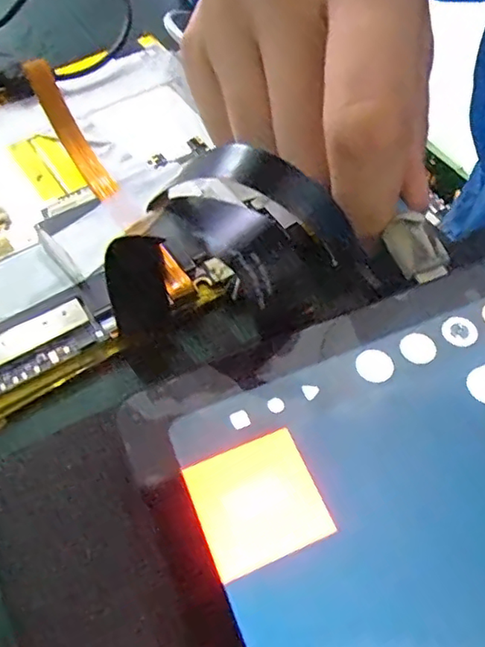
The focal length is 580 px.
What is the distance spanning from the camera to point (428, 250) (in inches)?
5.19

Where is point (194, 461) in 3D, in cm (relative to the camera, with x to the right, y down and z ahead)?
(-0.9, 2.5, 10.7)

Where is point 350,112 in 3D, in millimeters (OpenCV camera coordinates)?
(21, -41, 112)

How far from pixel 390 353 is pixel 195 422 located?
42 millimetres

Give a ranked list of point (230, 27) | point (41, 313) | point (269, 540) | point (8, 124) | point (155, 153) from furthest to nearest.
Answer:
1. point (8, 124)
2. point (155, 153)
3. point (41, 313)
4. point (230, 27)
5. point (269, 540)

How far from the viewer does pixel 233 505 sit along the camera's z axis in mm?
103

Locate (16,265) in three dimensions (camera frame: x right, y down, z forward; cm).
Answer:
(-6.2, -1.6, 16.6)

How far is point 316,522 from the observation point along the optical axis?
0.100 metres

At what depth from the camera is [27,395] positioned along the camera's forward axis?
0.486 feet

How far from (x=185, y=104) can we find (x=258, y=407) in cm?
13.9

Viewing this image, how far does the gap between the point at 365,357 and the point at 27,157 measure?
141mm

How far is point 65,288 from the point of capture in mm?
161

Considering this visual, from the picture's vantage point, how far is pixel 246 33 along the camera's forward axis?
0.443 ft

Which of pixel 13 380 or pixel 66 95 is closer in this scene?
pixel 13 380

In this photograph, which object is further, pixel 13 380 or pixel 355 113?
pixel 13 380

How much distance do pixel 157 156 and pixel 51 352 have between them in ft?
0.253

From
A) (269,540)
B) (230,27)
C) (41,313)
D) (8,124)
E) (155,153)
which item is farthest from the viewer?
(8,124)

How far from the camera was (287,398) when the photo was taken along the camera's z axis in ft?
0.372

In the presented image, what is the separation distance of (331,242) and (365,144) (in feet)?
0.095

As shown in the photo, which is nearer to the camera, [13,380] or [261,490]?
[261,490]

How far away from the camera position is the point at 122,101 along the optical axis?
212mm

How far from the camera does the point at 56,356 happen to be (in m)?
0.151
